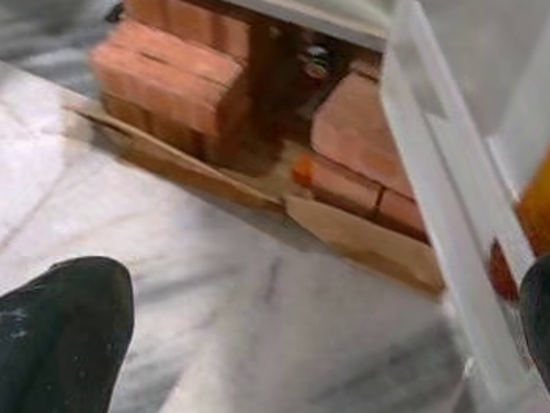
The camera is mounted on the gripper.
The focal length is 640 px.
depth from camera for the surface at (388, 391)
30.4 inches

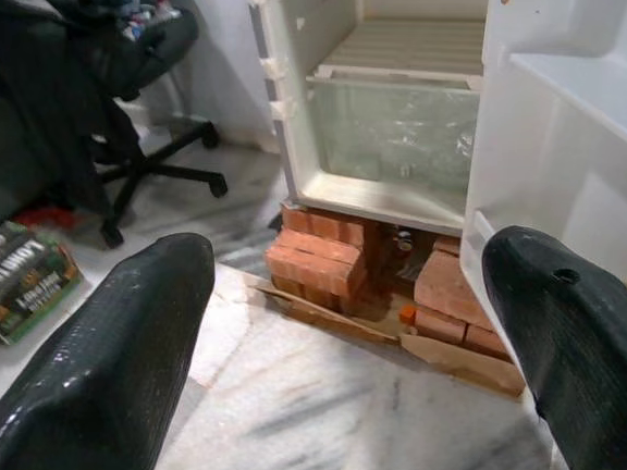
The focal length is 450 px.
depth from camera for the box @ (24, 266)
42.3 inches

